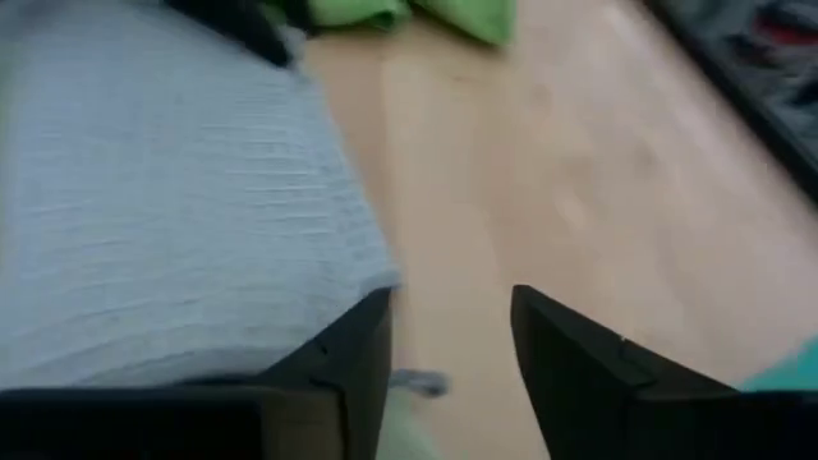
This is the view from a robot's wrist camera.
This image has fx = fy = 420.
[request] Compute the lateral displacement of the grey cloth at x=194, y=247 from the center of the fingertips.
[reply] Just about 80 mm left.
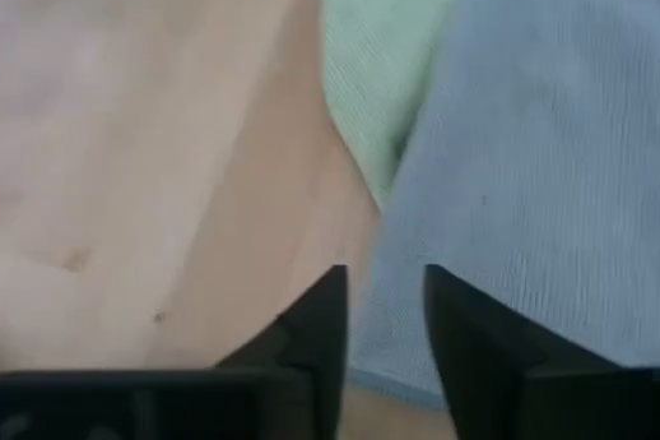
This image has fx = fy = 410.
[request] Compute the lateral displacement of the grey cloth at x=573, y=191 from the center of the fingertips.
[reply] Just about 78 mm right.
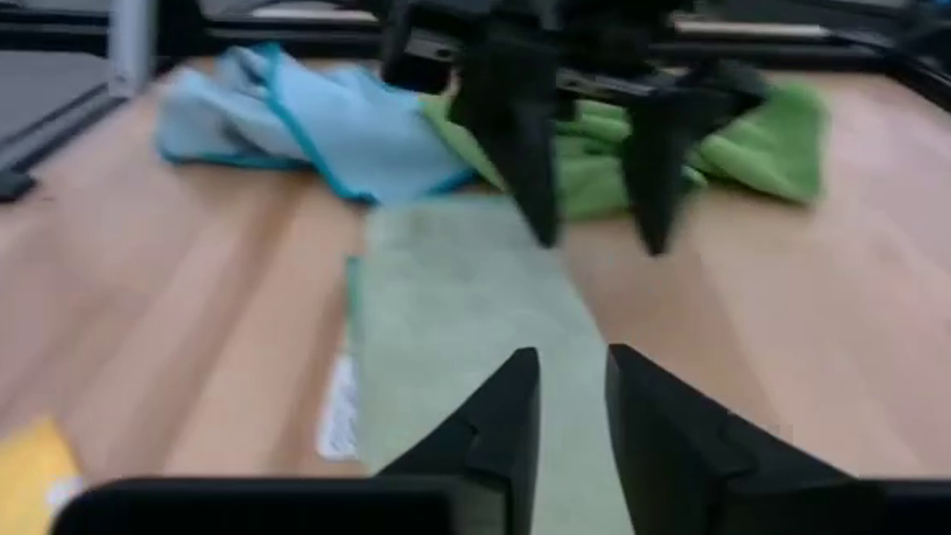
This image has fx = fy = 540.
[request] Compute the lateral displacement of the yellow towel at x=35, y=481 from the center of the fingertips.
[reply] Just about 172 mm left.
